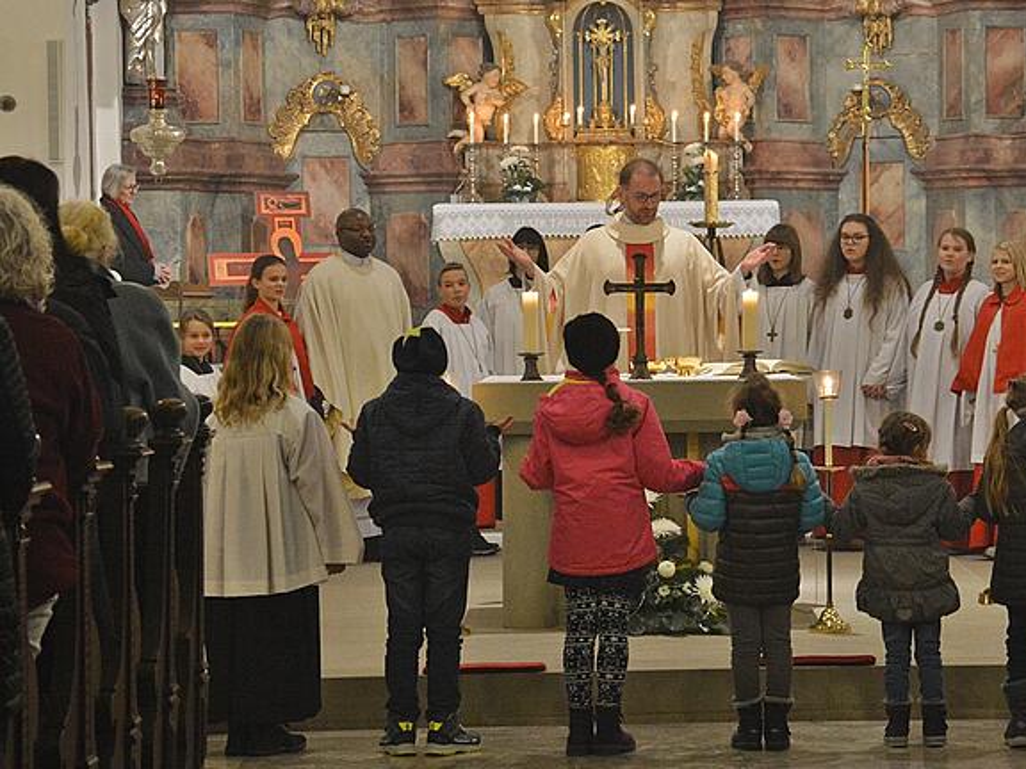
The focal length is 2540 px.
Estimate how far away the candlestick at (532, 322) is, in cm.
1039.1
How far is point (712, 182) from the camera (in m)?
11.148
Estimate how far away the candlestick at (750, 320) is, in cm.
1032.8
